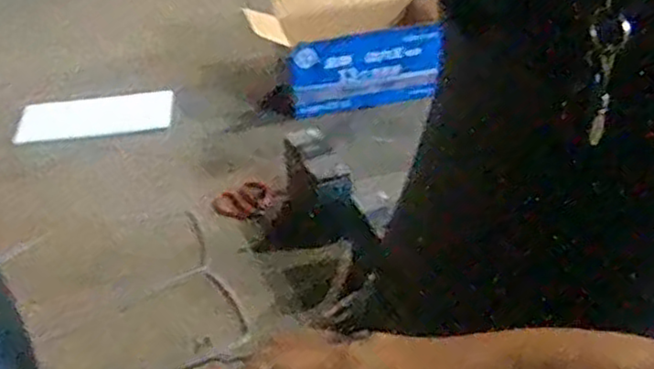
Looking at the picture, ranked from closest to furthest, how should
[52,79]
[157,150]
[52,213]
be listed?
1. [52,213]
2. [157,150]
3. [52,79]

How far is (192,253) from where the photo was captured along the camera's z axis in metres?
1.365

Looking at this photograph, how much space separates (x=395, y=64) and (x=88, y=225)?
798 millimetres

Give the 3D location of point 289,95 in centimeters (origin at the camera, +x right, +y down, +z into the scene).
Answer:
(-9.3, -21.9, 172.4)

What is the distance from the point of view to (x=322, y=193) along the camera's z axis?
125.0 cm

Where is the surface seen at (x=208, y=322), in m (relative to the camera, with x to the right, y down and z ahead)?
(-0.213, 0.247, 1.248)

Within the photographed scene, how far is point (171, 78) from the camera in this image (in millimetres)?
2011

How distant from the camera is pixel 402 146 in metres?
1.510

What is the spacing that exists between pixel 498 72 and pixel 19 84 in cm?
163.0

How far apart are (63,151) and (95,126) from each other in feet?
0.350

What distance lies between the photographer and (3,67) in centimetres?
186.5

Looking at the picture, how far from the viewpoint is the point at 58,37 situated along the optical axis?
191.7cm

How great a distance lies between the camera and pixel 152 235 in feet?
4.652

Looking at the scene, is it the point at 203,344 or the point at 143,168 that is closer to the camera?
the point at 203,344

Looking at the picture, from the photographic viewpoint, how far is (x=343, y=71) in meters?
1.688

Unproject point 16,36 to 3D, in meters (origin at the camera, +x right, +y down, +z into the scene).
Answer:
(-0.830, -0.397, 1.876)

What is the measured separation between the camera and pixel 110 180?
1.571 metres

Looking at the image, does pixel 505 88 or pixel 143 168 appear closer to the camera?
pixel 505 88

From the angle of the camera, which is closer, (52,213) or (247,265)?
(247,265)

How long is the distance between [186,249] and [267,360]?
0.944m

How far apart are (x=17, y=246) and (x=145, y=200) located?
10.58 inches

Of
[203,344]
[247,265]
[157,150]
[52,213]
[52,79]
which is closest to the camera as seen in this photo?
[203,344]

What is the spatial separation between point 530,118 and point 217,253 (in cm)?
88.8
